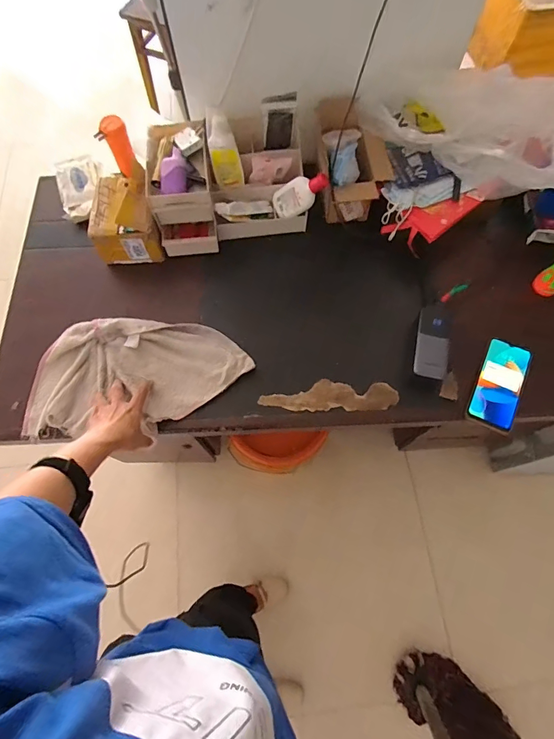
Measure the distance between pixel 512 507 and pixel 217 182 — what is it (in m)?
1.24

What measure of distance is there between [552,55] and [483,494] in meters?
1.23

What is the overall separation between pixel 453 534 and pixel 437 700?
1.413ft

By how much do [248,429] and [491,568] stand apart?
0.99m

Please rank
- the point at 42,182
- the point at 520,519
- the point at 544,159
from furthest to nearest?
the point at 520,519, the point at 42,182, the point at 544,159

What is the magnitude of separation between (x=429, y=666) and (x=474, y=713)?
0.14 meters

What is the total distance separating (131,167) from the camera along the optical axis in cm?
73.0

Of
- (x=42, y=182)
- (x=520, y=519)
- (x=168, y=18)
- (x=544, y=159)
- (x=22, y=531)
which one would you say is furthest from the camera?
(x=520, y=519)

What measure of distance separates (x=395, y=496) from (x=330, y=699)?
602 millimetres

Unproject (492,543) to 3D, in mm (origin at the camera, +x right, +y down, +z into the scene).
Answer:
(659, 530, 1222)

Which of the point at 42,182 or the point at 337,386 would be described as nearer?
the point at 337,386

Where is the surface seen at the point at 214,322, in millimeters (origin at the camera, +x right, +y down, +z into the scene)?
(-140, -104, 891)

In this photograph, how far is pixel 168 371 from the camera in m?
0.71

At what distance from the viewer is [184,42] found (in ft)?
2.13

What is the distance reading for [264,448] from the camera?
1.08 meters

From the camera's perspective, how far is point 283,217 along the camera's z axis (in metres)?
0.78

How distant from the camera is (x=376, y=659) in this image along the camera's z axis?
117.0 cm

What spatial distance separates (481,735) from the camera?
103.9 cm

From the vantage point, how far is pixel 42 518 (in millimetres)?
349

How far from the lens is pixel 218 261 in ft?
2.75

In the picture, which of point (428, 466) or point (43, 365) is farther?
point (428, 466)

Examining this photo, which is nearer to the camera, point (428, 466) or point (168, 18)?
point (168, 18)

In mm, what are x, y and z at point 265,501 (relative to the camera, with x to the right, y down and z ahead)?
(-41, 456, 1387)
